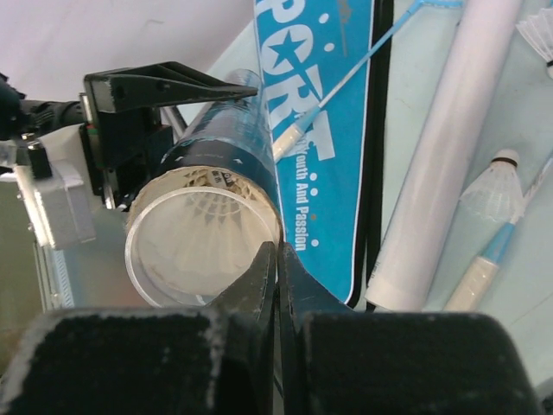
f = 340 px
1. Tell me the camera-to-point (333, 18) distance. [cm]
55.6 cm
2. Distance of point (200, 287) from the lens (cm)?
15.1 cm
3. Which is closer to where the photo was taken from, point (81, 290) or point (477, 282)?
point (477, 282)
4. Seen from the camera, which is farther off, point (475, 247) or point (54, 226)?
point (475, 247)
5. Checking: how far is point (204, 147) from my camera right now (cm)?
15.2 cm
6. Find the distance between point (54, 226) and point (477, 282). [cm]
39.1 cm
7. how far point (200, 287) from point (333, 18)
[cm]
55.0 cm
